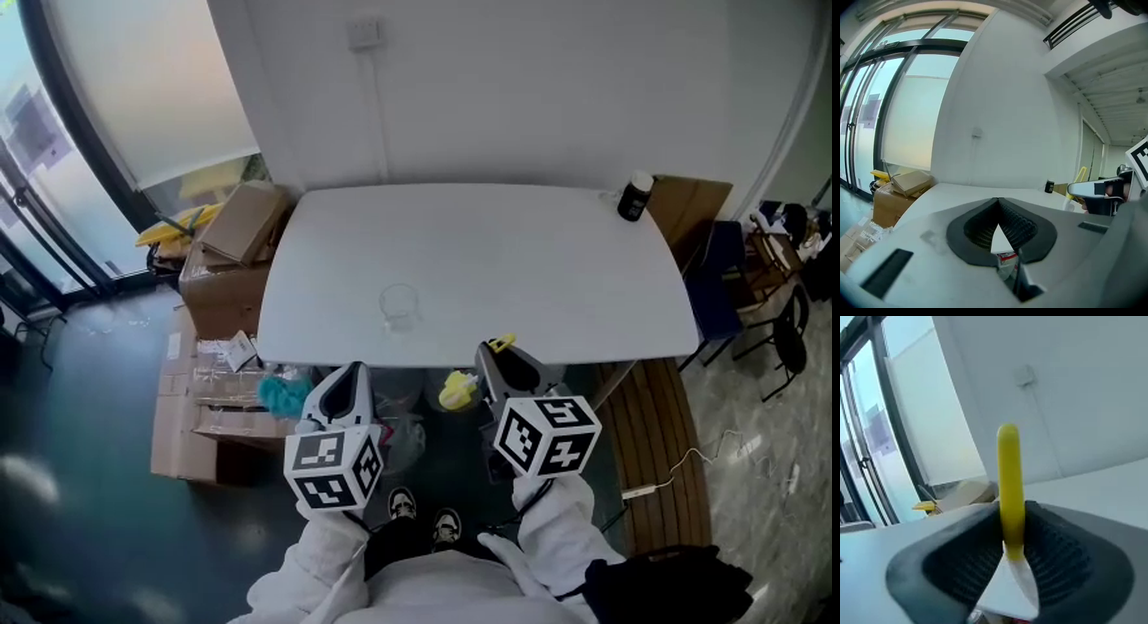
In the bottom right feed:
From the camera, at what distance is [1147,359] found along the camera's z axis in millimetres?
481

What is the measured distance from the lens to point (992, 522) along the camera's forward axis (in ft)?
0.358

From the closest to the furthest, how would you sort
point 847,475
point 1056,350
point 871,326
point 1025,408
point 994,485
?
1. point 1056,350
2. point 1025,408
3. point 994,485
4. point 871,326
5. point 847,475

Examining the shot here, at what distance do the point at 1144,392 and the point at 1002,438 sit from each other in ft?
2.498

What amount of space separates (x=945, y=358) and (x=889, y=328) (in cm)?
115.7

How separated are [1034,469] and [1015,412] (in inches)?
11.16

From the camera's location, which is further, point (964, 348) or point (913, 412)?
point (913, 412)

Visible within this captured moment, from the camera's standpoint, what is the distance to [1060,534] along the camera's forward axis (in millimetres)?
84

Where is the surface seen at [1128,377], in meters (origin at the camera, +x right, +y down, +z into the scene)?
(0.517, -0.323, 0.542)

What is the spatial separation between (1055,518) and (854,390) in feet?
8.340

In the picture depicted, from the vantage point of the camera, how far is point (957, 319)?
743 mm

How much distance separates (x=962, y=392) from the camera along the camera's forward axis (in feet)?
2.880

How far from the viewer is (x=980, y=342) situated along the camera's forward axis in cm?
74.6

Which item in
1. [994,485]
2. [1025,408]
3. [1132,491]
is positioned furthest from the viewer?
[994,485]

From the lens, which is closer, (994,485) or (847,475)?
(994,485)

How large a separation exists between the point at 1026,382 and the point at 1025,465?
39.1cm

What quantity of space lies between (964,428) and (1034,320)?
2.844 ft

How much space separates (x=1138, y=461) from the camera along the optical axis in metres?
0.591

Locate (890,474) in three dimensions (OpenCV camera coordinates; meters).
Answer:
(-1.090, 0.089, 1.935)

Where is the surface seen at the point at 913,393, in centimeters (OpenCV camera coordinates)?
(-69.0, -60.2, 143.3)

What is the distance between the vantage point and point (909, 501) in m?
1.963

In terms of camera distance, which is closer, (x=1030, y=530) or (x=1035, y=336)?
(x=1030, y=530)

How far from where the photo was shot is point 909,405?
1506mm
